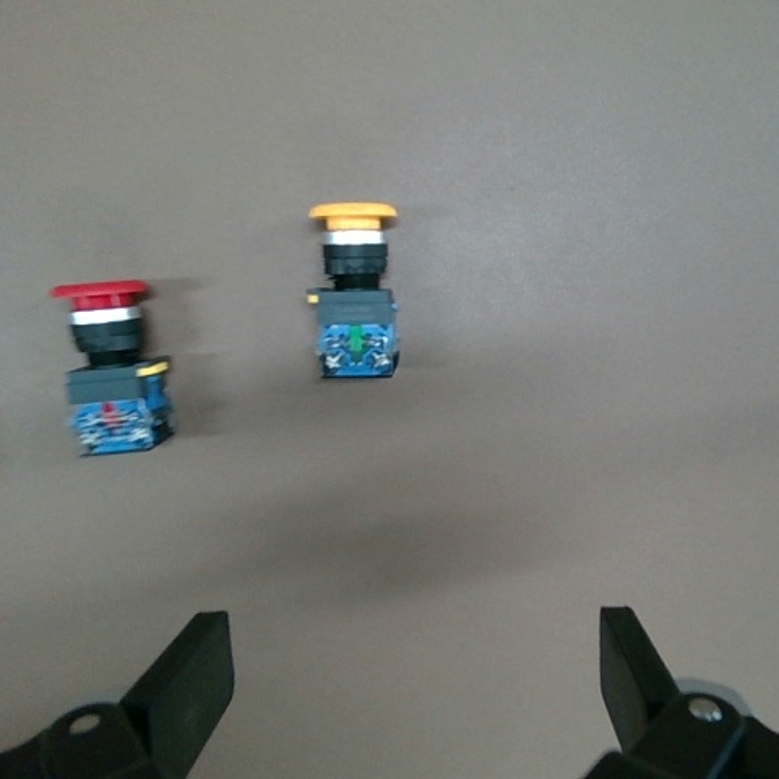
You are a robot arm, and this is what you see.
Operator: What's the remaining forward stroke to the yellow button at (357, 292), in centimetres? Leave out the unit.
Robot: 13.5
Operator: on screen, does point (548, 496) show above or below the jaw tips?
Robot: above
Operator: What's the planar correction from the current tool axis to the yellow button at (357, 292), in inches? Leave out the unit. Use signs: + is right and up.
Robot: (-1.3, 3.5)
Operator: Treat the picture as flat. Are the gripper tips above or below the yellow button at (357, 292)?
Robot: below
